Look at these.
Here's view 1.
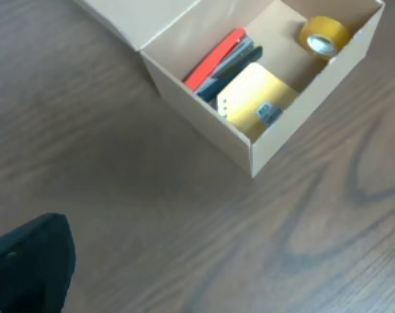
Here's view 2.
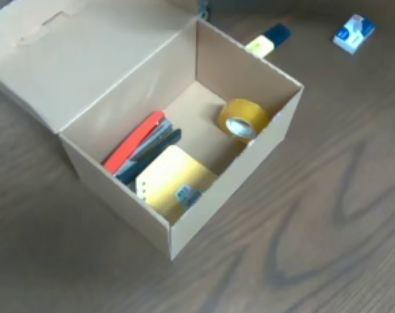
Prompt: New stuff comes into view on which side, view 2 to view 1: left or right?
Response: left

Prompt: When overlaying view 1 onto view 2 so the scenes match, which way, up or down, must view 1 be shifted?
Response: down

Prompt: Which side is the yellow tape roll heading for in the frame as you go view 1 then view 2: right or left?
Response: left

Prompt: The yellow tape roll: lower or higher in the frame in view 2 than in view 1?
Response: lower

